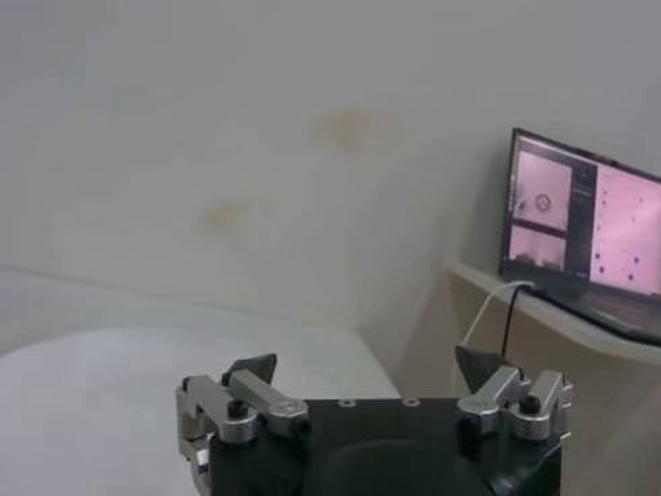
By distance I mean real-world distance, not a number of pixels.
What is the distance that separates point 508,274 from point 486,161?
8.52 inches

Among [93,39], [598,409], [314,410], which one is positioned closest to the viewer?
[314,410]

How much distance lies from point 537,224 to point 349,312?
0.35 meters

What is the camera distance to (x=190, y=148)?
0.67 meters

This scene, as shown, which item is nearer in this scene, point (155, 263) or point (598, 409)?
point (155, 263)

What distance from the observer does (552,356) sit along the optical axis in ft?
2.75

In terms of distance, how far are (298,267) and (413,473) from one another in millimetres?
621

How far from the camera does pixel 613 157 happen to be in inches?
33.17

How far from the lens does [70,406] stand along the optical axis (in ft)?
1.21

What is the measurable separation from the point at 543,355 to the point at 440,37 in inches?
23.90

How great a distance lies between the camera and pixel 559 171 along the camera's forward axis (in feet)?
2.52

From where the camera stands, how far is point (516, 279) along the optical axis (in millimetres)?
701

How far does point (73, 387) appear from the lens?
391 millimetres

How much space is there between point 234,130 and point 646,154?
0.80 m

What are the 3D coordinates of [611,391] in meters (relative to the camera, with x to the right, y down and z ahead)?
(0.590, 0.300, 0.893)

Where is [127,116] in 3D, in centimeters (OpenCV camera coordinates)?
(-29.1, -18.8, 64.9)

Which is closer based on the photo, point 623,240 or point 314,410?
point 314,410

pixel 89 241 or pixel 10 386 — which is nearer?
pixel 10 386

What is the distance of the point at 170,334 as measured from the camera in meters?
0.51

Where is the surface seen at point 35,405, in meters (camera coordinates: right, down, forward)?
(-0.232, 0.124, 0.354)

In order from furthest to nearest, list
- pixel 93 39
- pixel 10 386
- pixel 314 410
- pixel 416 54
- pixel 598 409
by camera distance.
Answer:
pixel 598 409 → pixel 416 54 → pixel 93 39 → pixel 10 386 → pixel 314 410

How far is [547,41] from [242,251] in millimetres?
646

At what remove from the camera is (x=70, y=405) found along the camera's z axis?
14.53 inches
